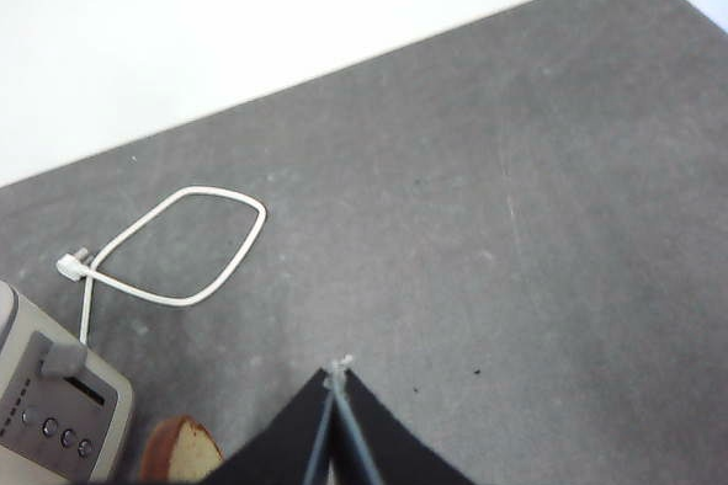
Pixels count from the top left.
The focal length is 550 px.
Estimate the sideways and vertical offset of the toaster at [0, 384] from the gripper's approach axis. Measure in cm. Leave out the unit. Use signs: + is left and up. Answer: +23.1, -13.5
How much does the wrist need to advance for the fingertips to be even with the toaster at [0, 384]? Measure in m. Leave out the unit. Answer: 0.209
